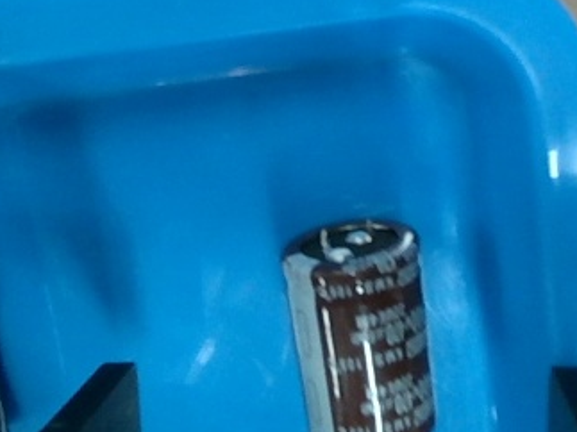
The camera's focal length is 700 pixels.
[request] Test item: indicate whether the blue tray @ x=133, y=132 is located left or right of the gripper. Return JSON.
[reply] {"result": "left"}
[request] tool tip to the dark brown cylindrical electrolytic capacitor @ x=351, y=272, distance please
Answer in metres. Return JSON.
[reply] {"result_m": 0.046}
